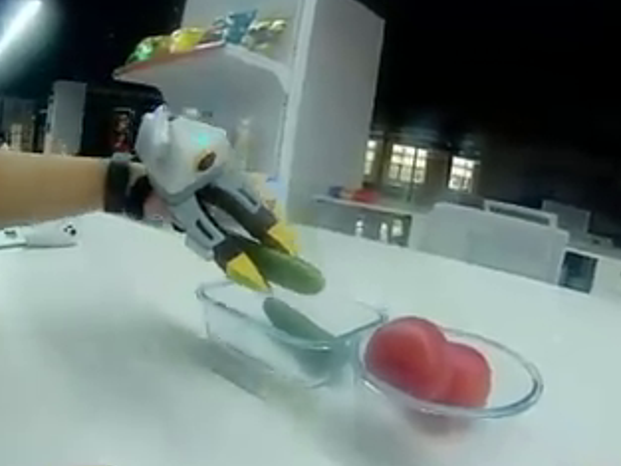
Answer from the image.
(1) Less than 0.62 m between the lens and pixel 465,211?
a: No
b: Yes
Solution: a
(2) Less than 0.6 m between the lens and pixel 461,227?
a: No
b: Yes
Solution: a
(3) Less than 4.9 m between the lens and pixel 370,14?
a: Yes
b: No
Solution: a
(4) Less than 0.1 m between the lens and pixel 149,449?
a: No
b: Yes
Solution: a
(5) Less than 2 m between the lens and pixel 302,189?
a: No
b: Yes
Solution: a
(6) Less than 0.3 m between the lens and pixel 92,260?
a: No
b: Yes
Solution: a
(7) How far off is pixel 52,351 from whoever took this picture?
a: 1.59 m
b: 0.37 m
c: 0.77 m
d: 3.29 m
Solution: b
